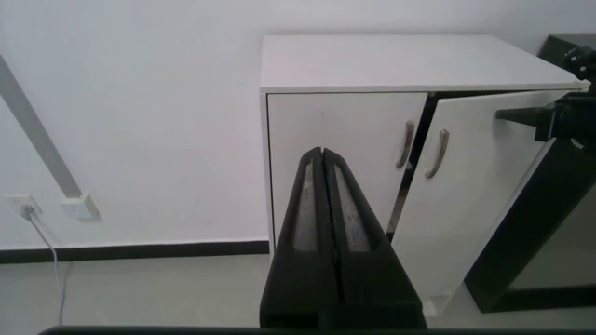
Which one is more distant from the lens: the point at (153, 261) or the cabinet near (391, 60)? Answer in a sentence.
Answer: Ranking the point at (153, 261) and the cabinet near (391, 60) by depth, the farther comes out as the point at (153, 261).
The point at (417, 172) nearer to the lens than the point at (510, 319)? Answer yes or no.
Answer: Yes
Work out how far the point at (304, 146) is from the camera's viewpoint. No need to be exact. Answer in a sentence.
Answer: Measured from the camera, the point at (304, 146) is 50 cm away.
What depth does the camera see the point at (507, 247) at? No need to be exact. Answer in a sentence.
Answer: Measured from the camera, the point at (507, 247) is 82 cm away.
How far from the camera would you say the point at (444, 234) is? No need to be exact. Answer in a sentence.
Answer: Measured from the camera, the point at (444, 234) is 69 cm away.
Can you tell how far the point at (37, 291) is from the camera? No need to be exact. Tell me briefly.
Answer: The point at (37, 291) sits 101 cm from the camera.
